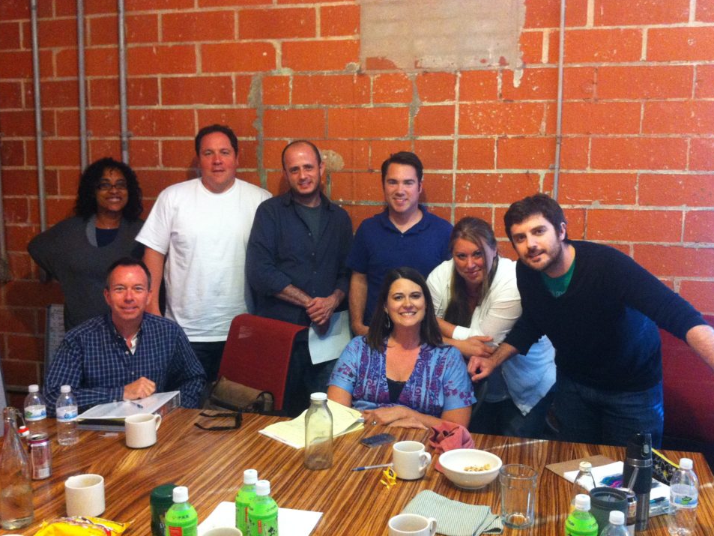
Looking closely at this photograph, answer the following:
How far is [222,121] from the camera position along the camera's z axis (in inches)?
148

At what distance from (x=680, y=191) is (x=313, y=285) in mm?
1734

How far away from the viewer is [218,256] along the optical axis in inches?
135

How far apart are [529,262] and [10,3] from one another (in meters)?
3.32

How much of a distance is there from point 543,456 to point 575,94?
1.93 meters

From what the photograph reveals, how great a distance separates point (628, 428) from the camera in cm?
251

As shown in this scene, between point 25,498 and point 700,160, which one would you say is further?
point 700,160

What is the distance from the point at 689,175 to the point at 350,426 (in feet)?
6.68

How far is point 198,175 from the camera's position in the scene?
3861 millimetres

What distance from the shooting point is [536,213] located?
2.31 metres

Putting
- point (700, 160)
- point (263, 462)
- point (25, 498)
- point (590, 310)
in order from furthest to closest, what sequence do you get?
point (700, 160) > point (590, 310) > point (263, 462) > point (25, 498)

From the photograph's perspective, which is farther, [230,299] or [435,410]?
[230,299]

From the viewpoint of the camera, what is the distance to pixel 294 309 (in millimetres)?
3295

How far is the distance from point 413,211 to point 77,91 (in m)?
2.06

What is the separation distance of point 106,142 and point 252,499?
9.89 feet

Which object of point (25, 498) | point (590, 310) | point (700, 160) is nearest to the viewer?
point (25, 498)

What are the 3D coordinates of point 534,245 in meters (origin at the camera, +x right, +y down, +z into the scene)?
(0.58, -0.07, 2.31)

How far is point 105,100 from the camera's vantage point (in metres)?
3.91

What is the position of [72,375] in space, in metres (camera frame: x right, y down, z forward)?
(-1.02, 0.39, 2.56)

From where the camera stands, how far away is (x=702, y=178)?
317 centimetres

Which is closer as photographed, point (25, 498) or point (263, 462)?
point (25, 498)

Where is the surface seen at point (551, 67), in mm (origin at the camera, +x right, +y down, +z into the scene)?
(903, -935, 3296)

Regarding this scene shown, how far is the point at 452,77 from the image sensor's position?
11.2 feet
